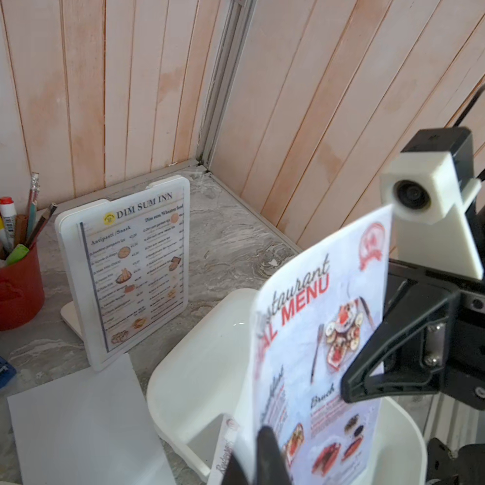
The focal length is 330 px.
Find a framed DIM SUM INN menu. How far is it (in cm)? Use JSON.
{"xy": [123, 239], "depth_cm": 36.9}
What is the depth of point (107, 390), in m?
0.42
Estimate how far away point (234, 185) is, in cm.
83.7
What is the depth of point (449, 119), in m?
0.54
